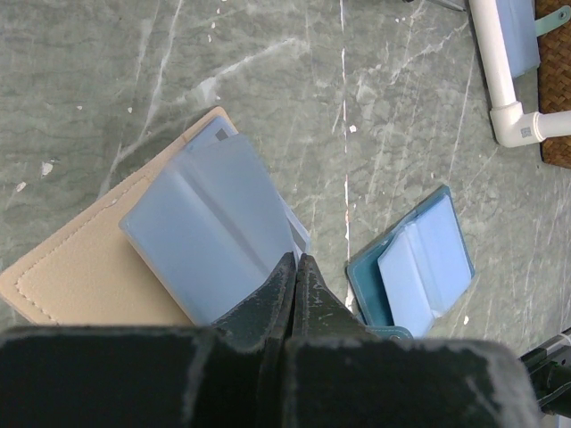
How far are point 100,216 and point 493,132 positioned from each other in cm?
42.8

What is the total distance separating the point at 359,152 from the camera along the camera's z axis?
30.6 cm

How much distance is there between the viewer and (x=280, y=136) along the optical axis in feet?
0.86

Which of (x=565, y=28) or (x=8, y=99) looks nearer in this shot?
(x=8, y=99)

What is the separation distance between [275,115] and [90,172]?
0.388ft

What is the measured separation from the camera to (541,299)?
51.1 centimetres

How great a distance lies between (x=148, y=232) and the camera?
6.92 inches

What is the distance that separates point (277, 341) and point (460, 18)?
1.477 ft

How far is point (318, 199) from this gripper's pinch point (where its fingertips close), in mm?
136

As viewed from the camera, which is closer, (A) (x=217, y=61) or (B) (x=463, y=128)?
(A) (x=217, y=61)

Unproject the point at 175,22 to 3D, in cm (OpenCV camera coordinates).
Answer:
(-6.2, -10.8, 22.3)

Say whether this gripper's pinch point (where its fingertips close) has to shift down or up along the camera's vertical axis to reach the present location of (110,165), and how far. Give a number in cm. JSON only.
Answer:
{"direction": "up", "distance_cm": 4.3}

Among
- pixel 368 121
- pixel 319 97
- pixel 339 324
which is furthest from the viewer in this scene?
pixel 368 121

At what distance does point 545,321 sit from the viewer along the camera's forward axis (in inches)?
20.38

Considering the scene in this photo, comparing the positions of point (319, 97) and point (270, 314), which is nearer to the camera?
point (270, 314)

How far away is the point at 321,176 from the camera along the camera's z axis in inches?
11.12

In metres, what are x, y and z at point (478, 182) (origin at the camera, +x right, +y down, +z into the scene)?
(0.216, -0.036, 0.415)

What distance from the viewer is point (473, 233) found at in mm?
405

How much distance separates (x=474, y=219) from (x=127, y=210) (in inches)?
13.89

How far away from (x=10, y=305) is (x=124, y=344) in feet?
0.59

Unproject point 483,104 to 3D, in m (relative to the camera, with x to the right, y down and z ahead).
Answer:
(0.228, -0.126, 0.425)

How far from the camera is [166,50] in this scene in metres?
0.22

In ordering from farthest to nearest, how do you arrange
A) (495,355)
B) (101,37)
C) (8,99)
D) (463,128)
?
(463,128), (101,37), (8,99), (495,355)

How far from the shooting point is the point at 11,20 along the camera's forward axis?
0.593ft

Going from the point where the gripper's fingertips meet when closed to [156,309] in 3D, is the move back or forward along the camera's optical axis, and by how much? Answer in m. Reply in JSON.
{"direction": "forward", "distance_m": 0.061}

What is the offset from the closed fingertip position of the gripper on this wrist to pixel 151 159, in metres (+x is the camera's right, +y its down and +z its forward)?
(-0.078, -0.048, 0.064)

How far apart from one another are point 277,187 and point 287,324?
7.15 inches
